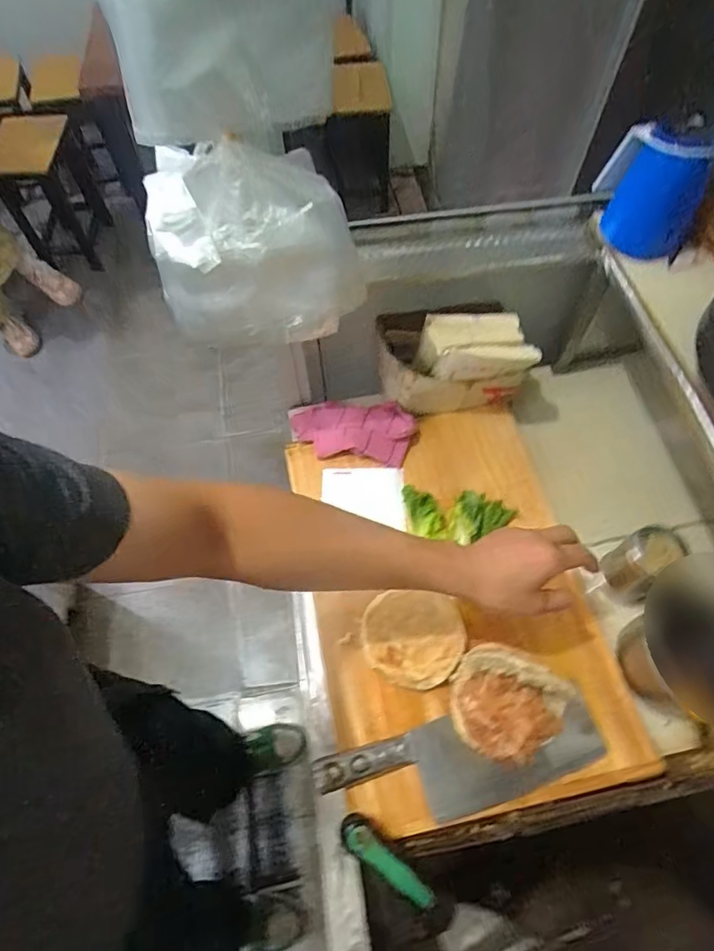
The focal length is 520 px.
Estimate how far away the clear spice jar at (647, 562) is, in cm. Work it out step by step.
Edge pixels: (671, 528), (611, 591)
True size ≈ 10.4 cm
Size in the image = sqrt((671 - 611)^2 + (591 - 528)^2) = 87 px
Distance from the camera = focal length * true size / size in the image = 520 * 10.4 / 87 = 62.2 cm
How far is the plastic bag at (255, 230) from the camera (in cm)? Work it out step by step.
Edge pixels: (148, 241), (353, 241)
True size ≈ 20.3 cm
Size in the image = 353 - 148 = 205 px
Distance from the camera = focal length * true size / size in the image = 520 * 20.3 / 205 = 51.5 cm
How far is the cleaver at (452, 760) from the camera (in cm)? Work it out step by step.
Edge pixels: (323, 794), (585, 704)
True size ≈ 29.2 cm
Size in the image = sqrt((585 - 323)^2 + (794 - 704)^2) = 277 px
Distance from the camera = focal length * true size / size in the image = 520 * 29.2 / 277 = 54.8 cm
